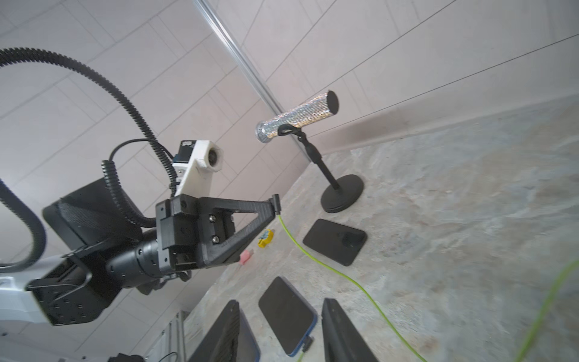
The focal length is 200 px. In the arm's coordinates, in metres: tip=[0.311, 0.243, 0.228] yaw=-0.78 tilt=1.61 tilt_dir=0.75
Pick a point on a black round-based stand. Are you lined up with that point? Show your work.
Black round-based stand: at (338, 199)
Where the gripper would land if it went straight down: below the image
Gap right in the image ≈ 0.029 m
Gap up in the image ≈ 0.376 m
Image right, in the arm's axes = (cos(yaw), sin(yaw)) = (cos(-0.78), sin(-0.78)) = (0.711, -0.703)
Image up, in the arm's axes = (-sin(yaw), cos(yaw)) = (0.703, 0.711)
Move = gap right × image right + gap up × image up = 0.029 × (0.711, -0.703) + 0.376 × (0.703, 0.711) = (0.285, 0.247) m
New position = tip + move = (0.311, 0.243) + (0.285, 0.247) = (0.596, 0.490) m
Distance to move = √(0.285² + 0.247²) = 0.377 m
Lined up (within 0.02 m)? 0.377 ≥ 0.02, so no
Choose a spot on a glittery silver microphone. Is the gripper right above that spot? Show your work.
Glittery silver microphone: at (322, 106)
Where the gripper would land if it went straight down: below the image
Gap right in the image ≈ 0.101 m
Gap up in the image ≈ 0.305 m
Image right, in the arm's axes = (cos(yaw), sin(yaw)) = (cos(-0.78), sin(-0.78)) = (0.711, -0.703)
Image up, in the arm's axes = (-sin(yaw), cos(yaw)) = (0.703, 0.711)
Move = gap right × image right + gap up × image up = 0.101 × (0.711, -0.703) + 0.305 × (0.703, 0.711) = (0.286, 0.146) m
New position = tip + move = (0.311, 0.243) + (0.286, 0.146) = (0.597, 0.389) m
Distance to move = √(0.286² + 0.146²) = 0.321 m
Lined up (within 0.02 m)? 0.321 ≥ 0.02, so no
